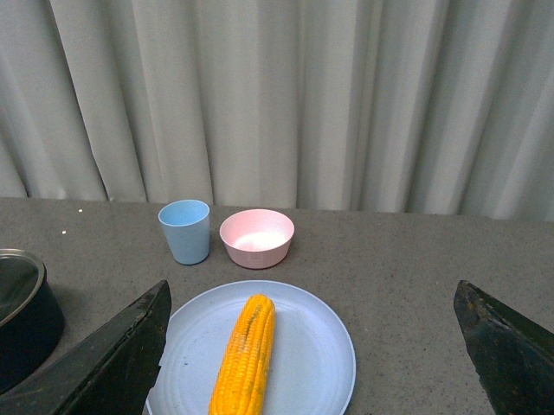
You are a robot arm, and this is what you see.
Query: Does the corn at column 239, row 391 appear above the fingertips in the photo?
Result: No.
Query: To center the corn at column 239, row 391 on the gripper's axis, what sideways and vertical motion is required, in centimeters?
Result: That's 4.3 centimeters to the left and 22.9 centimeters down.
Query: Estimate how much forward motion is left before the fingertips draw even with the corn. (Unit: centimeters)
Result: Estimated 11.3 centimeters.
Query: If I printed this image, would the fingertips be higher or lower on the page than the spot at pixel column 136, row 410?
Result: In the image, the fingertips appear higher than the spot at pixel column 136, row 410.
